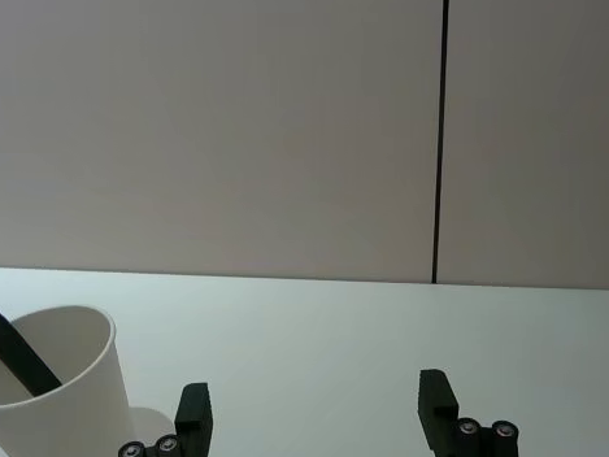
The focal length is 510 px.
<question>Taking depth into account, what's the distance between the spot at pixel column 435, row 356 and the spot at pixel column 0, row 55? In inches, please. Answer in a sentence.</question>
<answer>The spot at pixel column 435, row 356 and the spot at pixel column 0, row 55 sit about 18.6 inches from each other.</answer>
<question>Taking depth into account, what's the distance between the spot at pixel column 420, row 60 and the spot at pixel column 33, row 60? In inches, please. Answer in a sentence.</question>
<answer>The spot at pixel column 420, row 60 and the spot at pixel column 33, row 60 sit about 13.5 inches from each other.</answer>
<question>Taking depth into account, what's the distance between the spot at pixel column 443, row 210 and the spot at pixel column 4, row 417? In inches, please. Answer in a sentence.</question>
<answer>The spot at pixel column 443, row 210 and the spot at pixel column 4, row 417 sit about 14.6 inches from each other.</answer>
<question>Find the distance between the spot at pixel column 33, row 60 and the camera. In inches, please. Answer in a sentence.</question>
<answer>Measured from the camera, the spot at pixel column 33, row 60 is 18.3 inches away.</answer>
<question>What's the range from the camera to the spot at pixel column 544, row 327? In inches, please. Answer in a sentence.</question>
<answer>The picture puts the spot at pixel column 544, row 327 at a depth of 17.4 inches.</answer>
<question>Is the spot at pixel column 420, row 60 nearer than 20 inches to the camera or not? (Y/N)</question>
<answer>Y</answer>
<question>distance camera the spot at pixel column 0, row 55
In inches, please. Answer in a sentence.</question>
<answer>The estimated depth of the spot at pixel column 0, row 55 from the camera is 18.4 inches.</answer>
